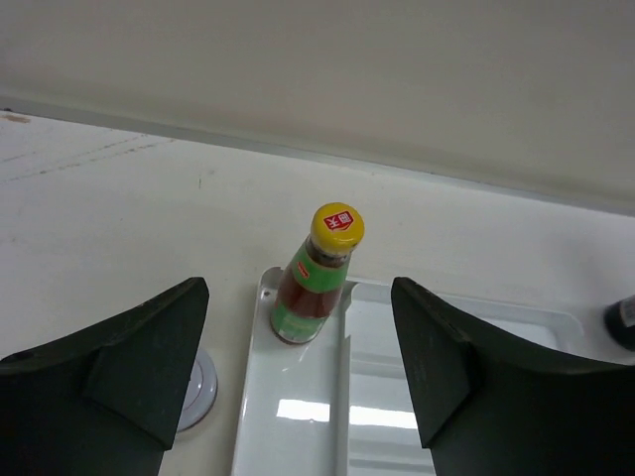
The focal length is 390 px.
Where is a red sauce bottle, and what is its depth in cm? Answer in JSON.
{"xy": [322, 260], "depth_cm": 25.6}
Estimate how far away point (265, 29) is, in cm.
40.5
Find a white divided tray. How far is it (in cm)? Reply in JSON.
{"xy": [289, 436], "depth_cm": 34.8}
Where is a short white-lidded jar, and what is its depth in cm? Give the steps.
Position in the image: (200, 381)
Edge pixels: (193, 425), (210, 357)
Span in the image = sqrt((210 - 193)^2 + (425 - 357)^2) = 70 px
Real span: about 4.6 cm
Distance from the camera = focal length * real span / span in the image = 390 * 4.6 / 70 = 25.6 cm
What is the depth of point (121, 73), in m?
0.466
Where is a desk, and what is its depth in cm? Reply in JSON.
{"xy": [100, 219], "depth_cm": 42.3}
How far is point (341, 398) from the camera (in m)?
0.360
